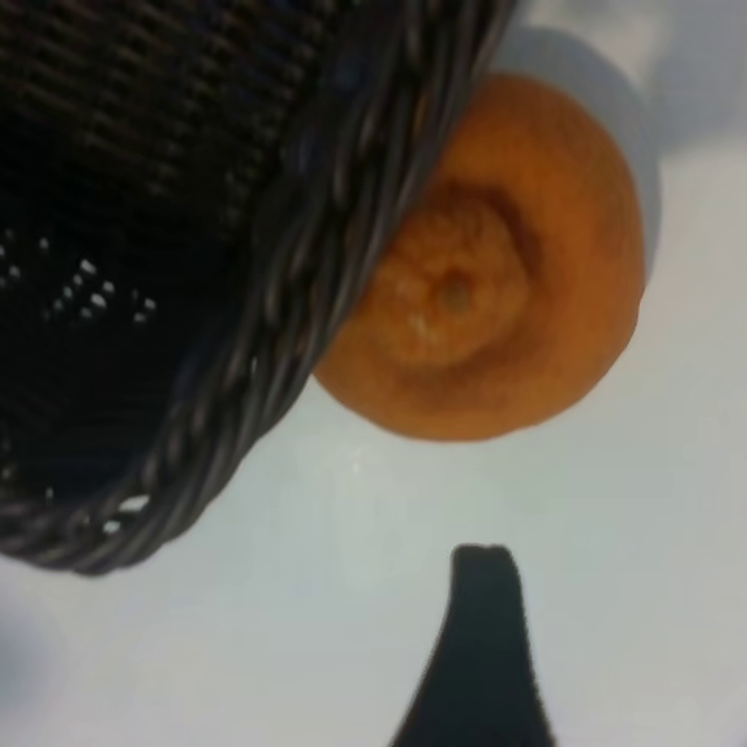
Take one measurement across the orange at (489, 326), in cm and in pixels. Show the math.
Actual size ≈ 9.0 cm
Opposite edges: (425, 437), (603, 131)
Size in pixels = √((603 − 425)² + (437 − 131)²) = 354 px
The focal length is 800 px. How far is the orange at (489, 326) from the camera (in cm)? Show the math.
Depth = focal length × actual size ÷ size in pixels = 800 × 9.0 ÷ 354 = 20.3 cm
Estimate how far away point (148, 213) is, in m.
0.24
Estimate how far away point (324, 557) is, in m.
0.26
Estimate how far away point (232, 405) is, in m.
0.16
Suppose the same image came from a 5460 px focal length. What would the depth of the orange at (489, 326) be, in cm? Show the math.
Depth = focal length × actual size ÷ size in pixels = 5460 × 9.0 ÷ 354 = 138.8 cm
